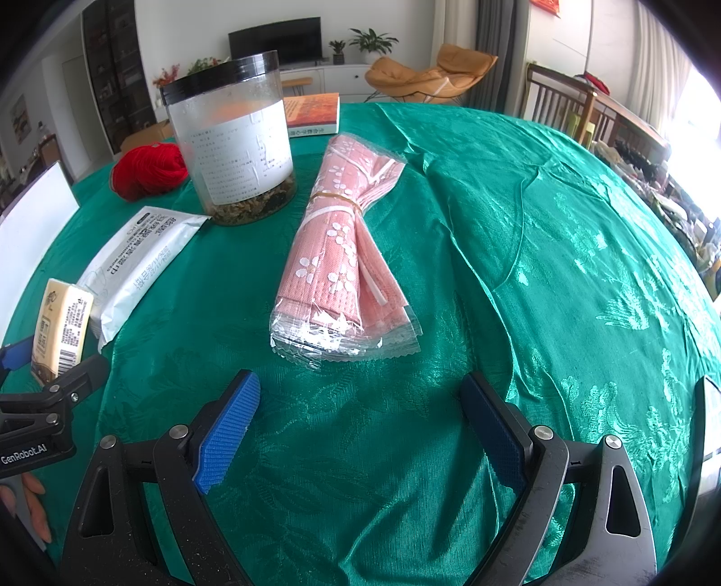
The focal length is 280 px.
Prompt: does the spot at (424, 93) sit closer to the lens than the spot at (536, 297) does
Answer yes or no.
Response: No

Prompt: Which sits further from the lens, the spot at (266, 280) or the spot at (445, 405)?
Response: The spot at (266, 280) sits farther back.

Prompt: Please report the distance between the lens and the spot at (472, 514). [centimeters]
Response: Estimated at 7.6 centimeters.

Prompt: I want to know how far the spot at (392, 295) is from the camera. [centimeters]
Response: 11.4 centimeters, roughly.

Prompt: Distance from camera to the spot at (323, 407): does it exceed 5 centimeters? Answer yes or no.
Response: Yes

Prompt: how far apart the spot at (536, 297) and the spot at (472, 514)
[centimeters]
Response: 12.1 centimeters

